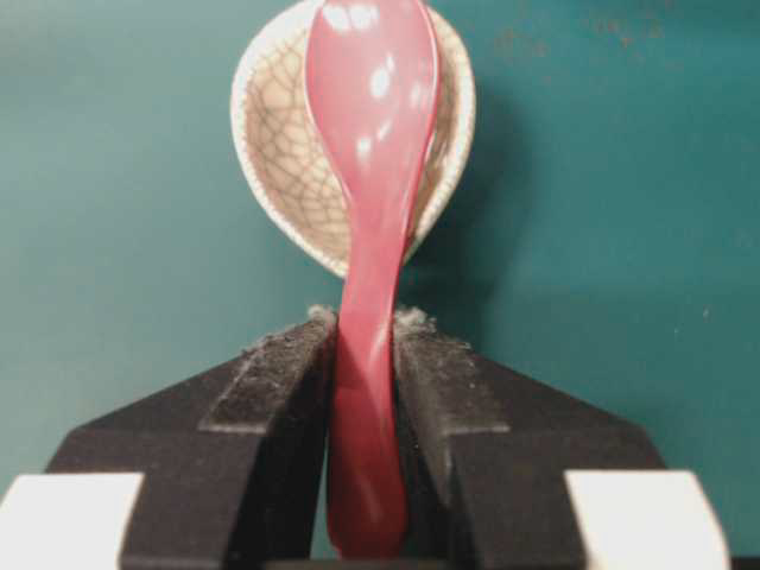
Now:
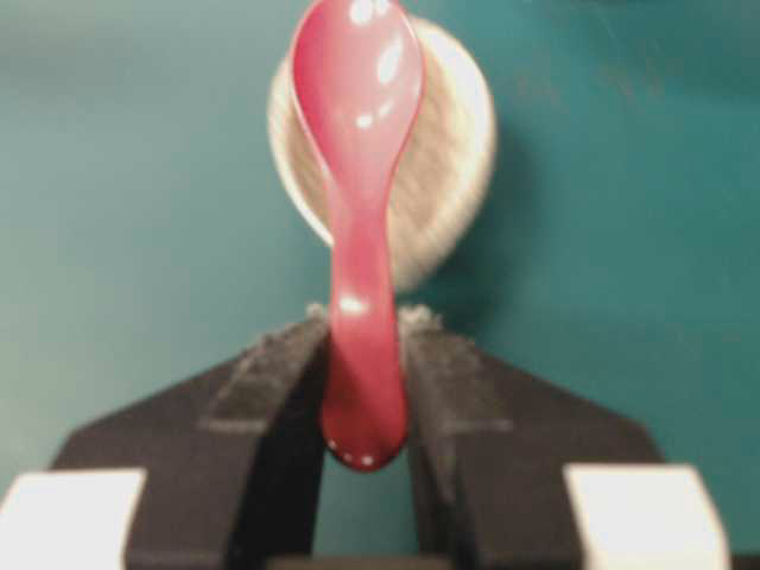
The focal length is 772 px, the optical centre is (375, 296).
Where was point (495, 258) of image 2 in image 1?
[487, 240]
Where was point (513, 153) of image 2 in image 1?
[502, 120]
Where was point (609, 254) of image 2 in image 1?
[612, 228]
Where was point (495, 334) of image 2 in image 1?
[491, 325]
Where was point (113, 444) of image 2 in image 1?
on the gripper
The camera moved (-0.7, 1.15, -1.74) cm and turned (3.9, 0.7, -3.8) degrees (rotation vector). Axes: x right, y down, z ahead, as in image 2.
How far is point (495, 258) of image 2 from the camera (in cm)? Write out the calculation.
In image 1: (487, 240)
Lens distortion: small
Corrected for the turn = (487, 240) rotated by (-3.9, -0.7, 3.8) degrees = (479, 300)
Shift in y = 300 - 258 = 42 px
Pixels from centre = 300 - 296 = 4 px
Depth = (focal length * move down - pixels from centre * move ahead) / shift = (772 * 1.15 - 4 * (-1.74)) / 42 = (887.8 - (-6.96)) / 42 = 894.76 / 42 = 21.3 cm
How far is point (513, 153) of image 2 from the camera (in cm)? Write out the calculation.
In image 1: (502, 120)
Lens distortion: small
Corrected for the turn = (502, 120) rotated by (-3.9, -0.7, 3.8) degrees = (500, 183)
Shift in y = 183 - 153 = 30 px
Pixels from centre = 183 - 296 = -113 px
Depth = (focal length * move down - pixels from centre * move ahead) / shift = (772 * 1.15 - (-113) * (-1.74)) / 30 = (887.8 - 196.62) / 30 = 691.18 / 30 = 23.0 cm
